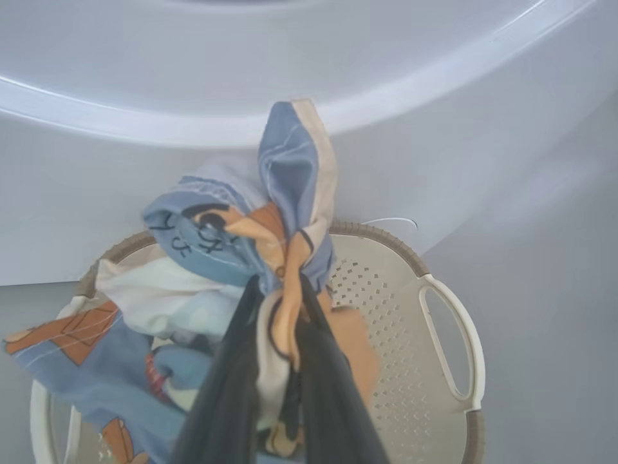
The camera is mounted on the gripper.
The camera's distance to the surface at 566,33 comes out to 18.9 cm.
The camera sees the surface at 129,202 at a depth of 23.5 cm.
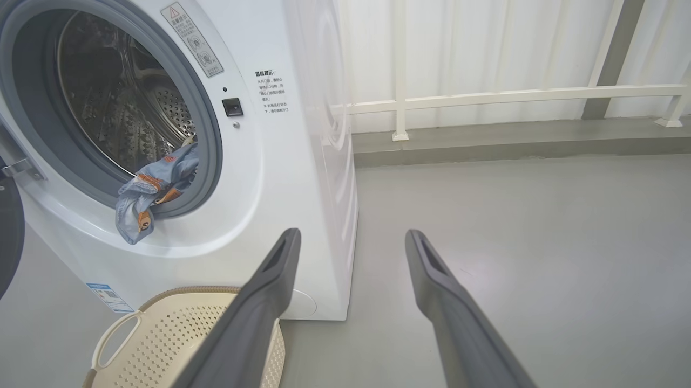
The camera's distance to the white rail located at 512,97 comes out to 112.7 cm.
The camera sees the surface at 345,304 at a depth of 55.5 cm.
